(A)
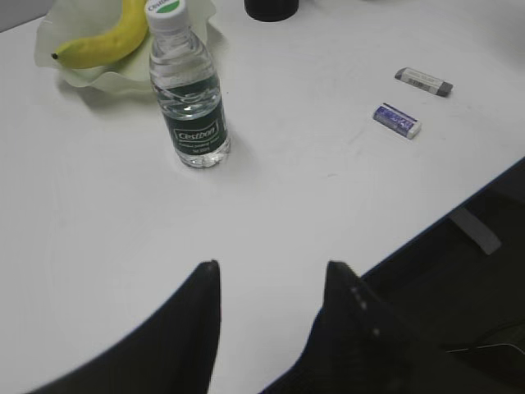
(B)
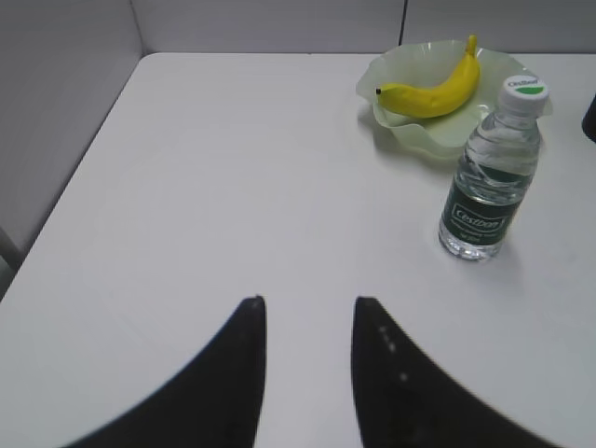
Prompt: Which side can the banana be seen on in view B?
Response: Right.

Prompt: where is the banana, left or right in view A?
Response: Left.

